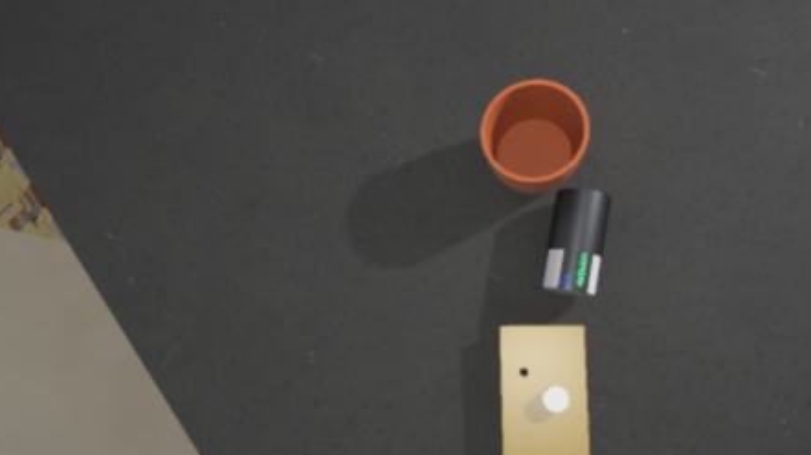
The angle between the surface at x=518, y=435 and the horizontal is 0°.
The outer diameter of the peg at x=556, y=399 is 1.5 cm.
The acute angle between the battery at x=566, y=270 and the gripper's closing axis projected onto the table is 79°.
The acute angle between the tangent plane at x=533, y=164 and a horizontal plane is 0°.
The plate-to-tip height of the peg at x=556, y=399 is 0.8 cm.
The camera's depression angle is 75°.
